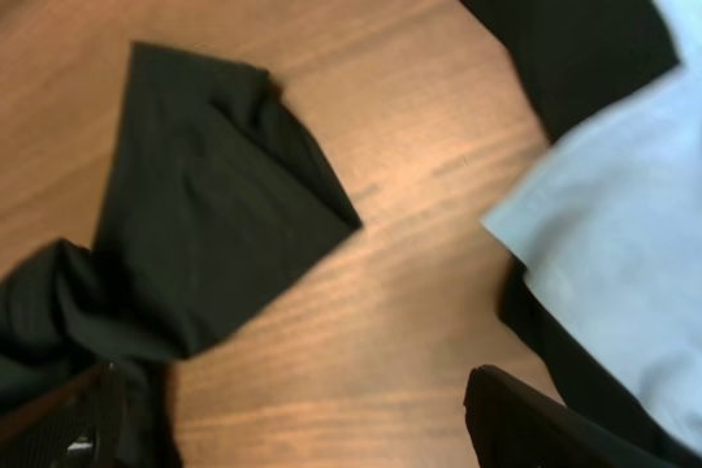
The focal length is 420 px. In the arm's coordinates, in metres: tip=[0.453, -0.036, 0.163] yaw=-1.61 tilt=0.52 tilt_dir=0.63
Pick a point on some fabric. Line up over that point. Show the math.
Fabric: pixel (602, 221)
Spot straight below the gripper: (388, 282)
Error right in the image ≈ 0.102 m
Error up in the image ≈ 0.038 m
Image right, in the arm's axes = (cos(yaw), sin(yaw)) = (cos(-1.61), sin(-1.61)) = (-0.039, -0.999)
Image up, in the arm's axes = (-sin(yaw), cos(yaw)) = (0.999, -0.039)
Move = error right * image right + error up * image up = 0.102 * (-0.039, -0.999) + 0.038 * (0.999, -0.039) = (0.034, -0.103) m
Target = tip + move = (0.453, -0.036) + (0.034, -0.103) = (0.487, -0.139) m
Length of the move = sqrt(0.034^2 + (-0.103)^2) = 0.108 m
Lined up before the move (within 0.02 m)? 0.108 >= 0.02, so no
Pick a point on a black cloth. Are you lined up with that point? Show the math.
Black cloth: pixel (226, 212)
Spot straight below the gripper: (388, 282)
Error right in the image ≈ -0.110 m
Error up in the image ≈ 0.043 m
Image right, in the arm's axes = (cos(yaw), sin(yaw)) = (cos(-1.61), sin(-1.61)) = (-0.039, -0.999)
Image up, in the arm's axes = (-sin(yaw), cos(yaw)) = (0.999, -0.039)
Move = error right * image right + error up * image up = -0.110 * (-0.039, -0.999) + 0.043 * (0.999, -0.039) = (0.047, 0.108) m
Target = tip + move = (0.453, -0.036) + (0.047, 0.108) = (0.500, 0.072) m
Length of the move = sqrt(0.047^2 + 0.108^2) = 0.118 m
Lined up (within 0.02 m)? 0.118 >= 0.02, so no
